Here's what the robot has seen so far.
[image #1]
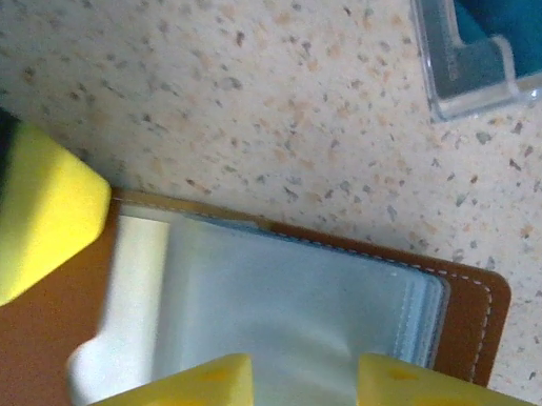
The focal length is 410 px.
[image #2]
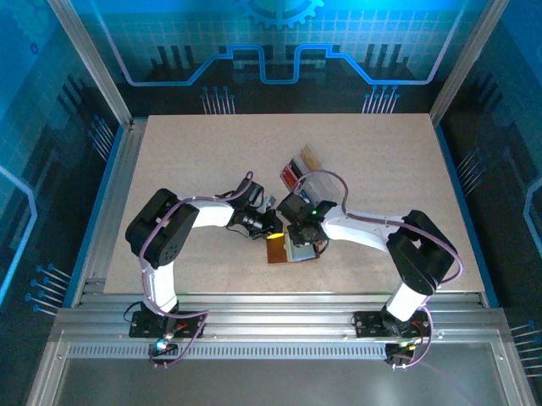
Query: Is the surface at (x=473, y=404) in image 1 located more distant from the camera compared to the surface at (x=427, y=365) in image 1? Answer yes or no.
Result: no
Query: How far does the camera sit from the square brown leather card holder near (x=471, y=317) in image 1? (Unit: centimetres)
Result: The camera is 11.4 centimeters from the square brown leather card holder near (x=471, y=317) in image 1.
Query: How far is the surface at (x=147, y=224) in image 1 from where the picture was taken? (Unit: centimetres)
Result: Approximately 11.5 centimeters.
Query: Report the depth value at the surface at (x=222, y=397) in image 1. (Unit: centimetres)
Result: Close to 7.0 centimeters.
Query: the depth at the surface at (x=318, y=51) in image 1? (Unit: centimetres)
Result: Depth: 11.1 centimeters.
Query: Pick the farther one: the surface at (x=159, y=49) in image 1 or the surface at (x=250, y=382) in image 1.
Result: Looks like the surface at (x=159, y=49) in image 1.
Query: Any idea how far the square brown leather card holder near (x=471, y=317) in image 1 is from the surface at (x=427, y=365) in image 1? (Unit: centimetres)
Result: Roughly 1.9 centimeters in a straight line.
